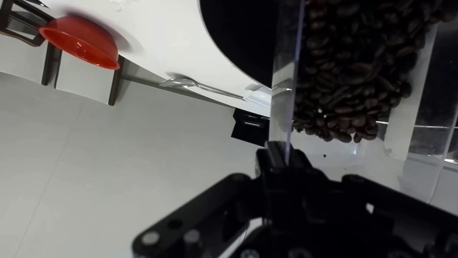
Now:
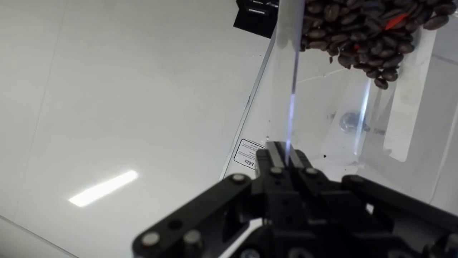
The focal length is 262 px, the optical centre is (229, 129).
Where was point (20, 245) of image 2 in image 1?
out of view
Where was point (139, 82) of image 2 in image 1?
[138, 190]
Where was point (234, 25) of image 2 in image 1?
[232, 135]
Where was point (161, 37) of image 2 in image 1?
[163, 146]
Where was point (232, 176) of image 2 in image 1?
on the gripper
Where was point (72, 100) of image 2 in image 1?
[67, 210]
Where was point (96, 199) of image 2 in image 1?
out of view
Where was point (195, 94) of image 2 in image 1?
hidden
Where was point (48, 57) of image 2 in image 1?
[52, 166]
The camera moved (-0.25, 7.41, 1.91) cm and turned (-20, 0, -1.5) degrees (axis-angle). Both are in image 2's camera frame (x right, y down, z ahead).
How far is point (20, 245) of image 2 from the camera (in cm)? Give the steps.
Match in image 1: out of view, so can't triangulate
Depth ≈ 204.6 cm
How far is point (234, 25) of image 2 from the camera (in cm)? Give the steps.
Match in image 1: (232, 135)
Lens distortion: small
With the camera's turn undone = (232, 135) rotated by (20, 0, 1.5) degrees = (233, 40)
Disparity in y = 40 − 25 = 15 px
Pixels from centre = 40 − 129 = -89 px
Depth = (focal length × move down − pixels from centre × move ahead) ÷ disparity = (262 × 7.41 − (-89) × 1.91) ÷ 15 = (1941.42 − (-169.99)) ÷ 15 = 2111.41 ÷ 15 = 140.8 cm
